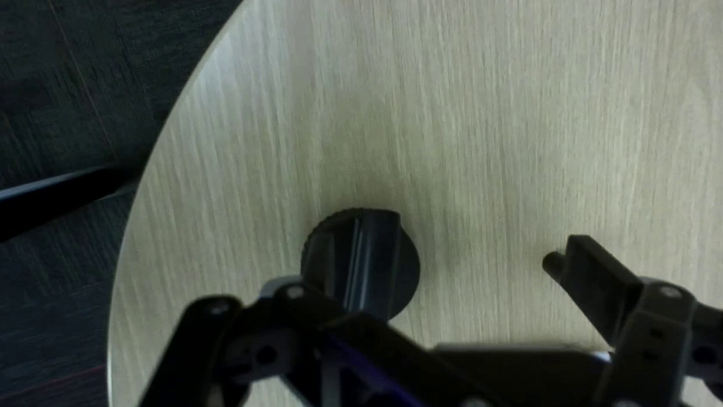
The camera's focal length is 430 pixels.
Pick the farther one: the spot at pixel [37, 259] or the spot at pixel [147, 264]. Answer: spot at pixel [37, 259]
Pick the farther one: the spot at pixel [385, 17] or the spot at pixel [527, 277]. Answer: spot at pixel [527, 277]
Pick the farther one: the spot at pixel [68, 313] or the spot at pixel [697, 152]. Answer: spot at pixel [68, 313]
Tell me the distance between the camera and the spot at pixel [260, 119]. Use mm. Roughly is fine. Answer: 229
